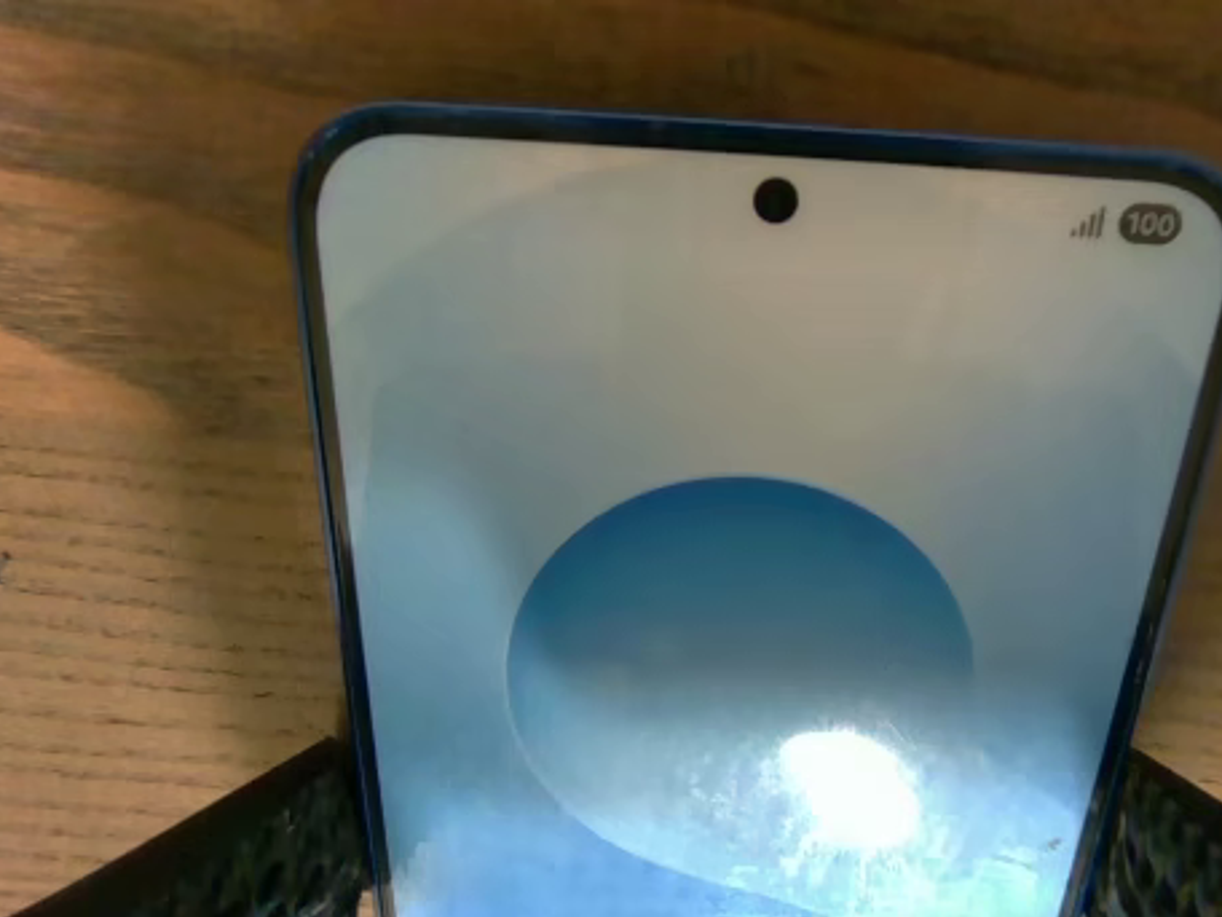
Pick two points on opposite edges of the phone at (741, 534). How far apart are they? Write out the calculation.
True span ≈ 7.6 cm
Endpoints: (328, 534), (1183, 534)
Apparent span = 1183 - 328 = 855 px
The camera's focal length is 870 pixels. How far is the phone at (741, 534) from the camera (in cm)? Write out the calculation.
Distance from the camera = focal length · true span / apparent span = 870 · 7.6 / 855 = 7.7 cm
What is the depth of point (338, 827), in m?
0.09
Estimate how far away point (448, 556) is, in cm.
7.7
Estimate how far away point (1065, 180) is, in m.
0.07
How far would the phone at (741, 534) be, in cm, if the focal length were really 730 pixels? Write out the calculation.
Distance from the camera = focal length · true span / apparent span = 730 · 7.6 / 855 = 6.5 cm
